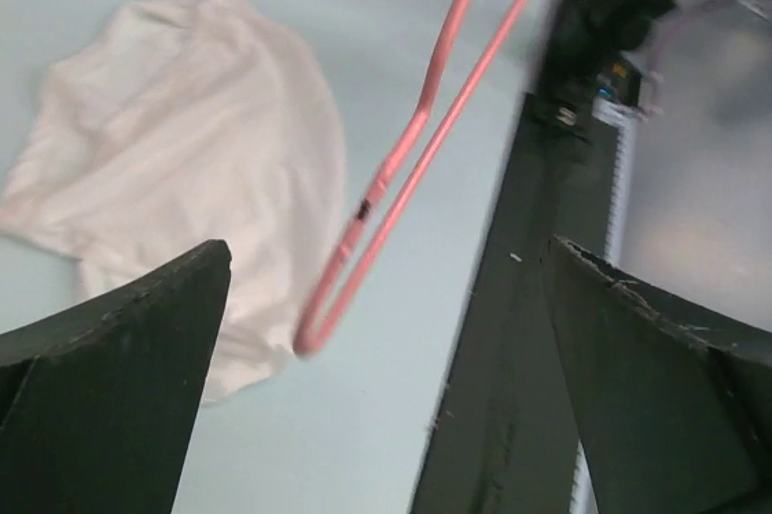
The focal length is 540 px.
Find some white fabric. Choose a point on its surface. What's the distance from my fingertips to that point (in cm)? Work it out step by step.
Where the fingertips would meet: at (383, 252), depth ≈ 14.9 cm
White fabric: at (188, 129), depth ≈ 42.9 cm
Forward = object depth − fingertip depth = 42.9 − 14.9 = 28.0 cm
Right of the fingertips ≈ -16.0 cm
Down from the fingertips ≈ -6.5 cm
Distance = √(forward² + right² + down²) = √(28.0² + (-16.0)² + (-6.5)²) = 32.9 cm
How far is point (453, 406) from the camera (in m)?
0.408
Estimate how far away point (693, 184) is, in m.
0.568
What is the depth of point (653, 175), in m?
0.558
